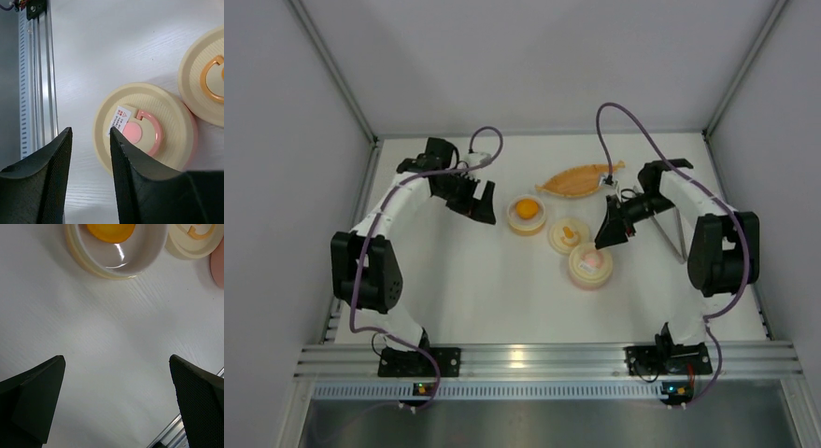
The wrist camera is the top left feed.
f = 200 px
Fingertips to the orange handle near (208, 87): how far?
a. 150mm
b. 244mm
a
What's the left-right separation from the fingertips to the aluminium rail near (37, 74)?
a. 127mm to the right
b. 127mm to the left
b
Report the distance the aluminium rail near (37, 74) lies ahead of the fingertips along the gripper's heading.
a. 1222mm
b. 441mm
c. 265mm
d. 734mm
c
